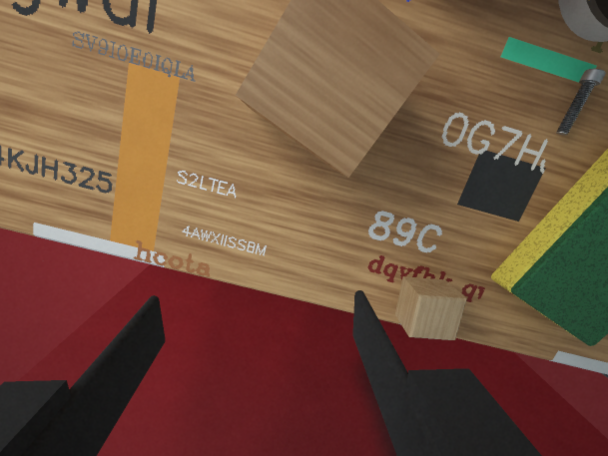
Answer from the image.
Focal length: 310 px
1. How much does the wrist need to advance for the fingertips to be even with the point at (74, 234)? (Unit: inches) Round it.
4 inches from the fingertips.
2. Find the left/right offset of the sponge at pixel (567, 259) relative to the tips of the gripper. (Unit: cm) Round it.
Around 17 centimeters right.
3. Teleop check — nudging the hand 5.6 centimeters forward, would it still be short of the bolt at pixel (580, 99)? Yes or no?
Yes.
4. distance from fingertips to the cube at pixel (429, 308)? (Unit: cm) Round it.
I'd put it at 12 centimeters.
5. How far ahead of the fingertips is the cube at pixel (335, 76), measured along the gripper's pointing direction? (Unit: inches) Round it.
1 inch in the pointing direction.
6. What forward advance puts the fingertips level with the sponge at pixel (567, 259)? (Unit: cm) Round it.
The sponge at pixel (567, 259) is 6 centimeters ahead.
